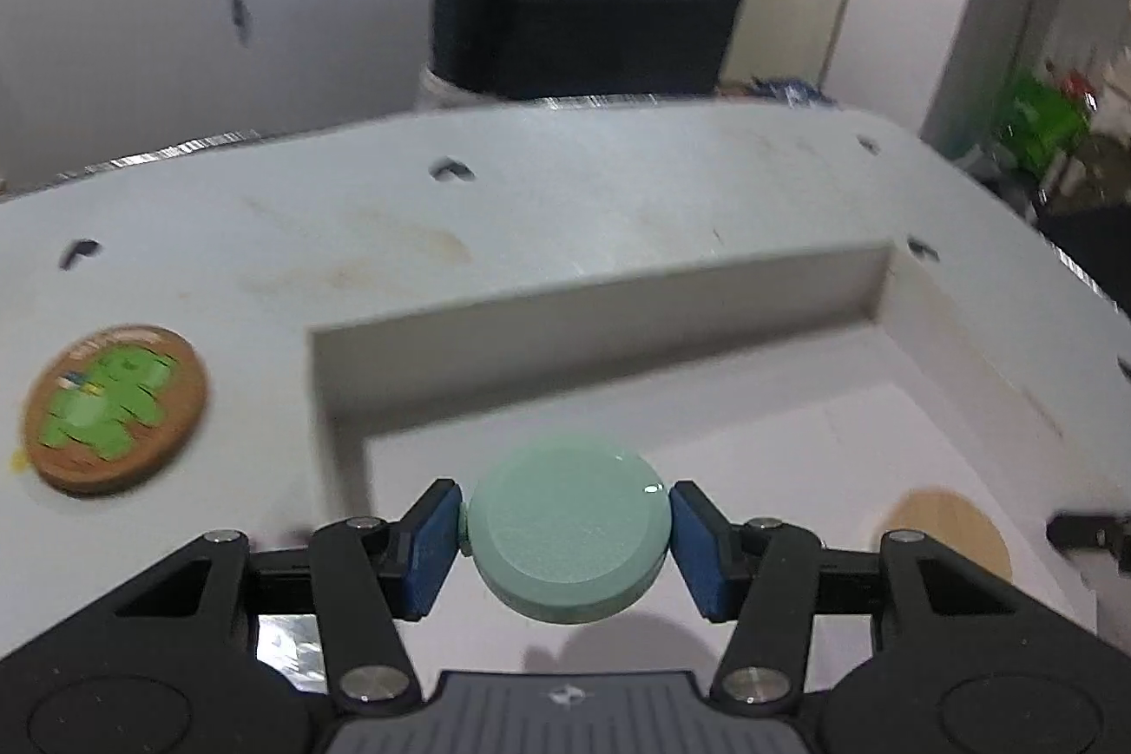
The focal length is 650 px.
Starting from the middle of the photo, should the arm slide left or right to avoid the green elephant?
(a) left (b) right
b
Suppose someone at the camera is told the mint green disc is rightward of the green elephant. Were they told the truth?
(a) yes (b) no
a
